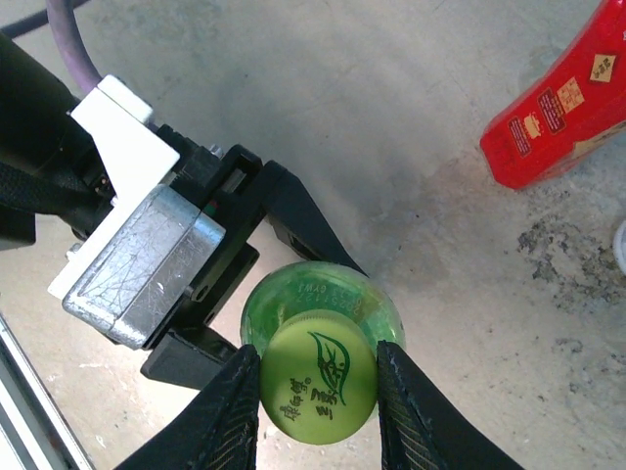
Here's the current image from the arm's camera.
### In this image, is the yellow-green cap narrower than 50 mm? Return a boolean.
true

### Measure the straight-line distance from the yellow-green cap at pixel <318, 362> to the green bottle at pixel <316, 318>. Measure in millimetres. A rough figure will do.
about 10 mm

### For my depth test, please say which of the yellow-green cap and the red bottle at pixel <572, 110> is the farther object.
the red bottle

